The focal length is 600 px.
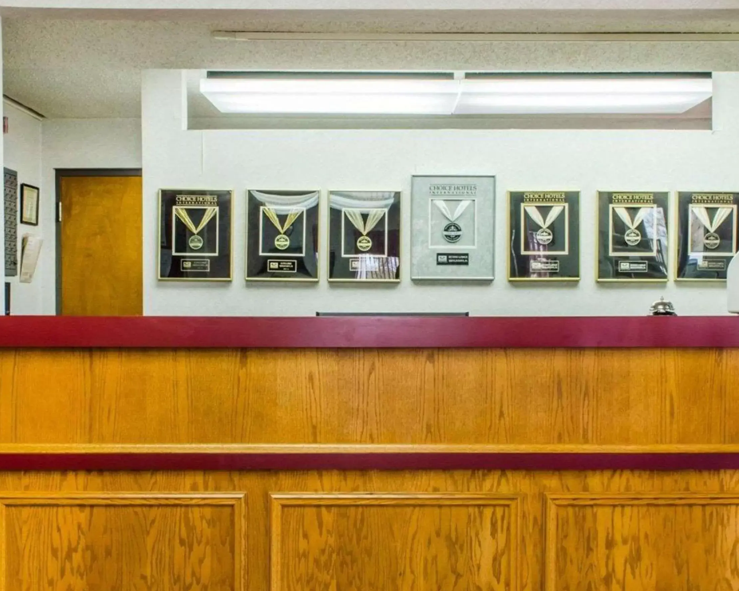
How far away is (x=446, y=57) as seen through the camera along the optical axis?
311 cm

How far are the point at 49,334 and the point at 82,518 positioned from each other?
1.93 ft

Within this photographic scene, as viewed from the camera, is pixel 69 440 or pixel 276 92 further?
pixel 276 92

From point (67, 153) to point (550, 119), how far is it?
403 cm

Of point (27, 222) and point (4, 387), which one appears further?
point (27, 222)

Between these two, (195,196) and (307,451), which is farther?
(195,196)

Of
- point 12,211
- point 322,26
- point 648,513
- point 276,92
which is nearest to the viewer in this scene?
point 648,513

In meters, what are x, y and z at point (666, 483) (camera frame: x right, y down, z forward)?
(0.95, 0.60, 1.89)

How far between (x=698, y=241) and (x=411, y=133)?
214 cm

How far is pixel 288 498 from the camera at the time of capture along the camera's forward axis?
1.91 meters

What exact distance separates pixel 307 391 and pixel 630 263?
3047 millimetres

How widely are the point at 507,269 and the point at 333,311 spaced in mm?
1241

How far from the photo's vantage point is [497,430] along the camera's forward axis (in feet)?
6.27

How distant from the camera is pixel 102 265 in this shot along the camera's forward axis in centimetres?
526

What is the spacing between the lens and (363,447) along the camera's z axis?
1.91 meters

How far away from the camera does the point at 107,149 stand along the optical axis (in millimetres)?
5226

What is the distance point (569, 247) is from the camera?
4.17m

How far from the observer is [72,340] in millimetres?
1909

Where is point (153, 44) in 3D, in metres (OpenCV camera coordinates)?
(-1.06, -1.24, 3.04)

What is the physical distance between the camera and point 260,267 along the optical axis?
416cm

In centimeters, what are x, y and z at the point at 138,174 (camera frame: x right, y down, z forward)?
(-196, -103, 523)

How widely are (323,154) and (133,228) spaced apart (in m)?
2.00

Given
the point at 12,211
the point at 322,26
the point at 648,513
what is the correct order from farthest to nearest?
the point at 12,211, the point at 322,26, the point at 648,513
